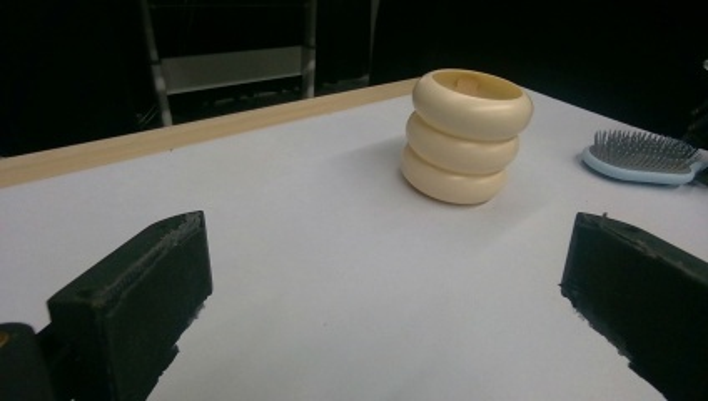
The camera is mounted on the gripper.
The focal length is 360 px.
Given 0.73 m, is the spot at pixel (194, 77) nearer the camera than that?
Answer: nope
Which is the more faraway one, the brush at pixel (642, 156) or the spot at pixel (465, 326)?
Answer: the brush at pixel (642, 156)
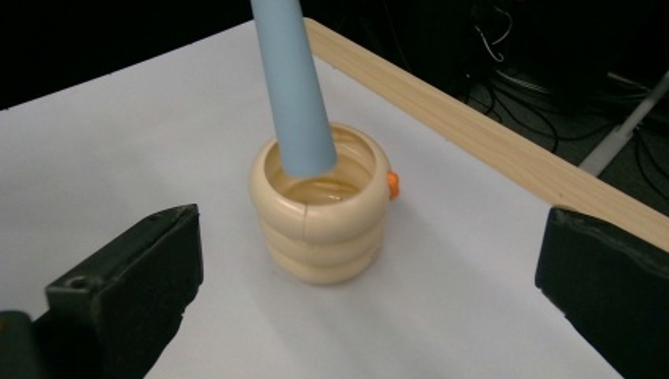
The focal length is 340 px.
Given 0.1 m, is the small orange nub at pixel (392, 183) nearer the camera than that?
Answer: nope
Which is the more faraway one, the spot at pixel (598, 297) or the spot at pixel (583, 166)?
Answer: the spot at pixel (583, 166)
